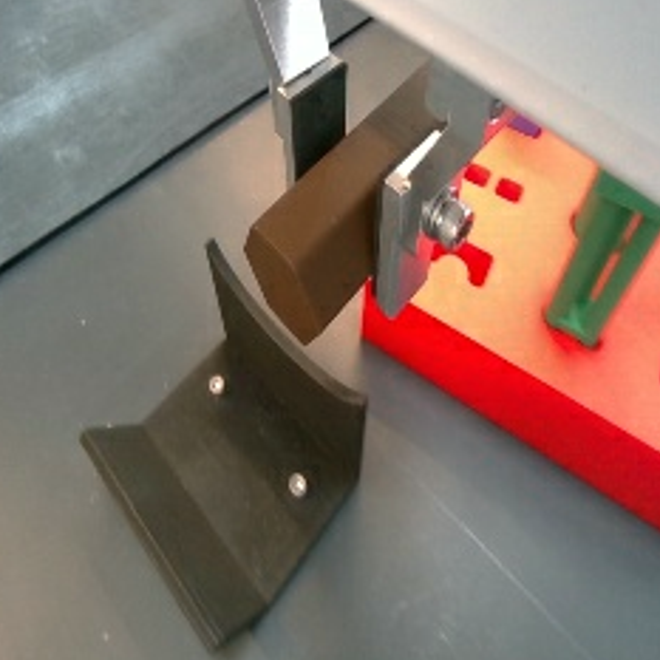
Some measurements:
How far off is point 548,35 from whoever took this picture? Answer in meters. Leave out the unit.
0.063
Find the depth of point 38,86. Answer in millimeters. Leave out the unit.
360
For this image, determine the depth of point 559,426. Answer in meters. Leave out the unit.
0.258
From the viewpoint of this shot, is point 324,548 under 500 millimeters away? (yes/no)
Yes
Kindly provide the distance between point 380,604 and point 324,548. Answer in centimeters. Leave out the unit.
3.9
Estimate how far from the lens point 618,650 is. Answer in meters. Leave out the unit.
0.228
